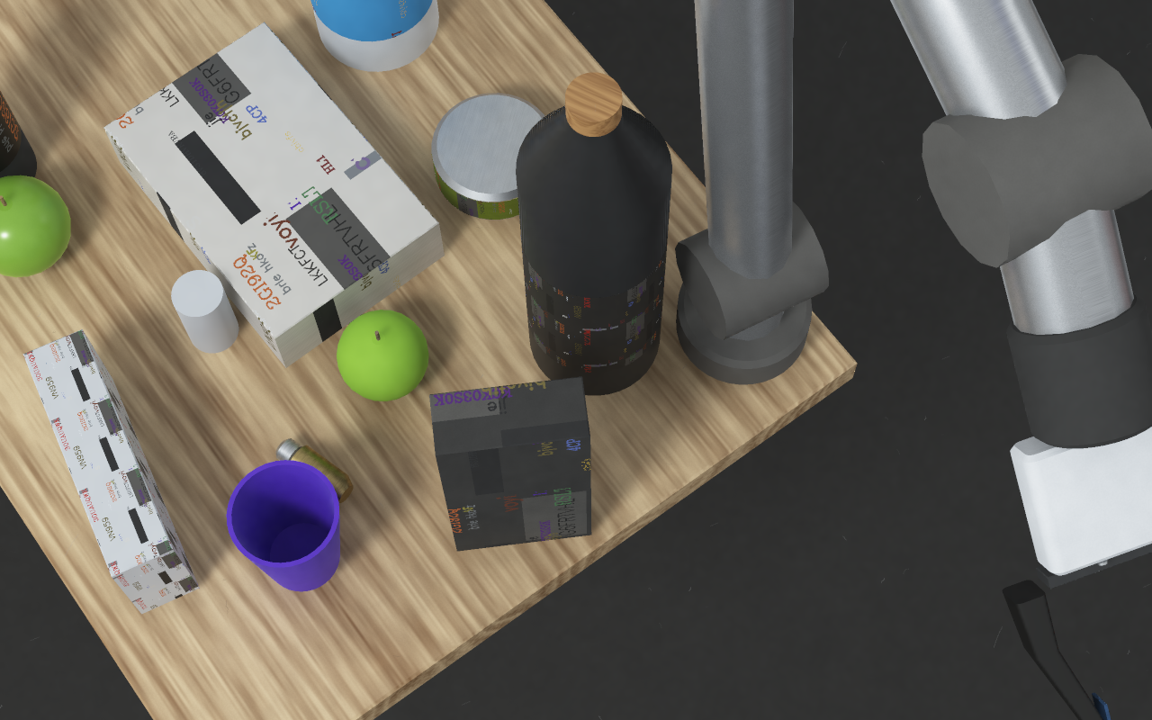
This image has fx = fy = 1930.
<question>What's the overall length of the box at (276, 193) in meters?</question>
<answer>0.21</answer>
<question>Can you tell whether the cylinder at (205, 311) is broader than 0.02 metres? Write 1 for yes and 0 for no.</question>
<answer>1</answer>
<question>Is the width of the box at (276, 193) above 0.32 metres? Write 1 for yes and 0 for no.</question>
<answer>0</answer>
